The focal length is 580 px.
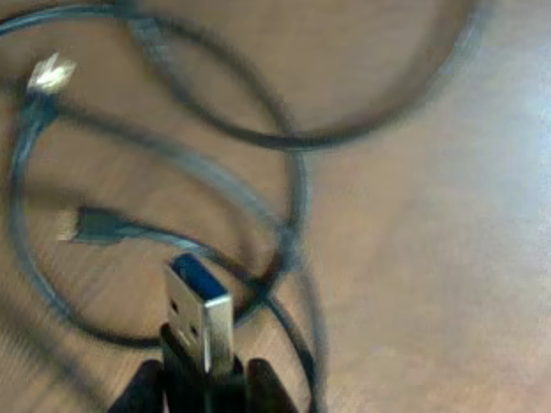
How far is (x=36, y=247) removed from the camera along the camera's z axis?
273 mm

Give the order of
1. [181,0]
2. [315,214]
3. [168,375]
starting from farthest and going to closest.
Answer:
[315,214], [181,0], [168,375]

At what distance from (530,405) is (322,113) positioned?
169mm

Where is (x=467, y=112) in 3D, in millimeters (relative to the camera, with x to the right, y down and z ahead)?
(81, -41, 258)

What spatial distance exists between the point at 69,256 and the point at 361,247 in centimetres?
14.0

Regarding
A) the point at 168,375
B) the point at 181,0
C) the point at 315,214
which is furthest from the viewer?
the point at 315,214

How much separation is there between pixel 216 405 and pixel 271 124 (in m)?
0.190

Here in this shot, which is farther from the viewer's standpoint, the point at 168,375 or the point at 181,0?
the point at 181,0

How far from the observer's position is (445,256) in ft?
0.893

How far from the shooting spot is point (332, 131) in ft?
0.853

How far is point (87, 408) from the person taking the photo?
0.292 meters

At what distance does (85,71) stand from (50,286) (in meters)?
0.109

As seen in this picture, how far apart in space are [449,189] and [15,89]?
20.5cm

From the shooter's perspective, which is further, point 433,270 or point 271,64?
point 433,270

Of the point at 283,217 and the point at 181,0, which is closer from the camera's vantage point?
the point at 181,0

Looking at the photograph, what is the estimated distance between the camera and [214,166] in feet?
0.865

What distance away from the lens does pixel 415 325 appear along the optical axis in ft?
0.918

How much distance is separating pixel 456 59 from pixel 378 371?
147 millimetres

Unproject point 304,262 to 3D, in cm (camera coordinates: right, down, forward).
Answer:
(1.3, 2.6, 27.3)

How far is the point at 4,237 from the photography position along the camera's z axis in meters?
0.272

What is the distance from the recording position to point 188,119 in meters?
0.259

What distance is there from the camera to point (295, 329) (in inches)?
11.07

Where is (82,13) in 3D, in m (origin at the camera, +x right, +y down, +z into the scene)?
(-0.088, -0.088, 0.249)
